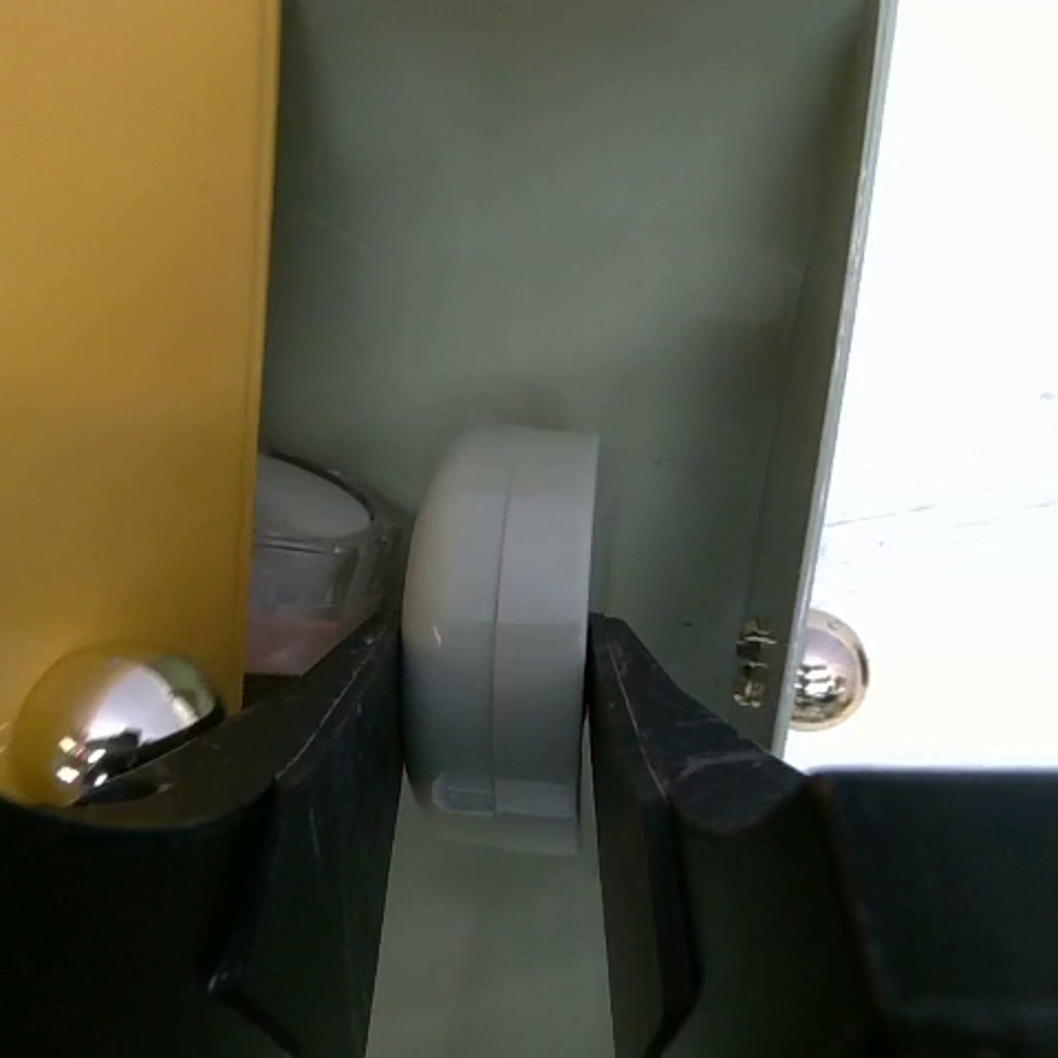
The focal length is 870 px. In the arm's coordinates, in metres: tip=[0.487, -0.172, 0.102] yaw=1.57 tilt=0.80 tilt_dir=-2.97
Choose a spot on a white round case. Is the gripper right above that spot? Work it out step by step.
White round case: at (499, 607)
Where the gripper would land: (498, 634)
Gap right in the image ≈ 0.005 m
Gap up in the image ≈ 0.009 m
Image right, in the arm's axes = (cos(yaw), sin(yaw)) = (cos(1.57), sin(1.57)) = (0.001, 1.000)
Image up, in the arm's axes = (-sin(yaw), cos(yaw)) = (-1.000, 0.001)
Move = gap right * image right + gap up * image up = 0.005 * (0.001, 1.000) + 0.009 * (-1.000, 0.001) = (-0.009, 0.005) m
New position = tip + move = (0.487, -0.172) + (-0.009, 0.005) = (0.478, -0.167) m
Distance to move = sqrt((-0.009)^2 + 0.005^2) = 0.010 m
Lined up (within 0.02 m)? 0.010 < 0.02, so yes
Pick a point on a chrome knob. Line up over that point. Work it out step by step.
Chrome knob: at (117, 717)
Where the gripper would land: (498, 634)
Gap right in the image ≈ -0.031 m
Gap up in the image ≈ 0.001 m
Image right, in the arm's axes = (cos(yaw), sin(yaw)) = (cos(1.57), sin(1.57)) = (0.001, 1.000)
Image up, in the arm's axes = (-sin(yaw), cos(yaw)) = (-1.000, 0.001)
Move = gap right * image right + gap up * image up = -0.031 * (0.001, 1.000) + 0.001 * (-1.000, 0.001) = (-0.001, -0.031) m
New position = tip + move = (0.487, -0.172) + (-0.001, -0.031) = (0.486, -0.203) m
Distance to move = sqrt((-0.001)^2 + (-0.031)^2) = 0.031 m
Lined up before the move (within 0.02 m)? 0.031 >= 0.02, so no
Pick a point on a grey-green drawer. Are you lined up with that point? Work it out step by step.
Grey-green drawer: at (569, 221)
Where the gripper would land: (498, 634)
Gap right in the image ≈ 0.003 m
Gap up in the image ≈ 0.086 m
Image right, in the arm's axes = (cos(yaw), sin(yaw)) = (cos(1.57), sin(1.57)) = (0.001, 1.000)
Image up, in the arm's axes = (-sin(yaw), cos(yaw)) = (-1.000, 0.001)
Move = gap right * image right + gap up * image up = 0.003 * (0.001, 1.000) + 0.086 * (-1.000, 0.001) = (-0.086, 0.003) m
New position = tip + move = (0.487, -0.172) + (-0.086, 0.003) = (0.401, -0.169) m
Distance to move = sqrt((-0.086)^2 + 0.003^2) = 0.086 m
Lined up (within 0.02 m)? 0.086 >= 0.02, so no
